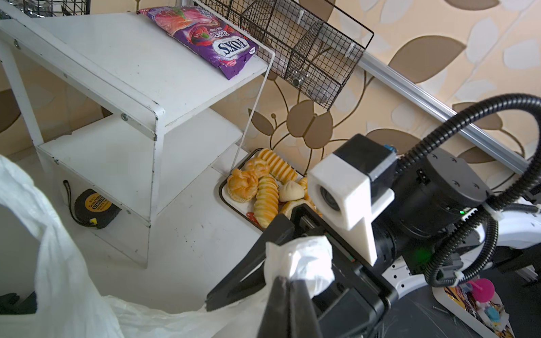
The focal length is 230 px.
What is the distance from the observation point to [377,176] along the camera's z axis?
122 millimetres

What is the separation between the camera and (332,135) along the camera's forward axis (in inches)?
26.83

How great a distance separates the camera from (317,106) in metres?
0.66

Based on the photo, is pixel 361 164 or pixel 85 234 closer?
pixel 361 164

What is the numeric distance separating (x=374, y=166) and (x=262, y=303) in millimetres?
115

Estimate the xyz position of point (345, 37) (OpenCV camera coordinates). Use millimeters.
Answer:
(179, -289, 507)

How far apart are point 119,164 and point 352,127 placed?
554 mm

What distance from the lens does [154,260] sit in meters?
0.48

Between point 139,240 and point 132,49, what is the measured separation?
346 millimetres

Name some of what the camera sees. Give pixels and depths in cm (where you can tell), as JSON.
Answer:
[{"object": "shelf", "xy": [133, 62], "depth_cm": 29.4}, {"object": "white plastic bag", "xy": [80, 312]}]

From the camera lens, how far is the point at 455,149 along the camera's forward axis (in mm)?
541

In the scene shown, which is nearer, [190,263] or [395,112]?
[190,263]

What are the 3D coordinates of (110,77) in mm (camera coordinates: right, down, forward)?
(-152, -83, 231)

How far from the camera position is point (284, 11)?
53.8 centimetres

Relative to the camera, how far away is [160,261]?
48.1 cm

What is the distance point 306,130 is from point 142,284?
1.769ft

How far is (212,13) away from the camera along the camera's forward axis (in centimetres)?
43.4

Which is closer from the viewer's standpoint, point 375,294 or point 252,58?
point 375,294
